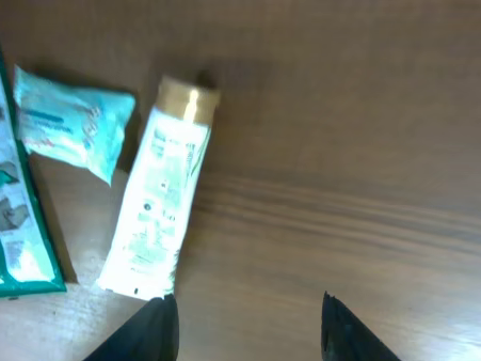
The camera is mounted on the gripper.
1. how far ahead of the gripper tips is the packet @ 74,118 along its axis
About 23.7 cm.
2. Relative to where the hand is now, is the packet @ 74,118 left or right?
Left.
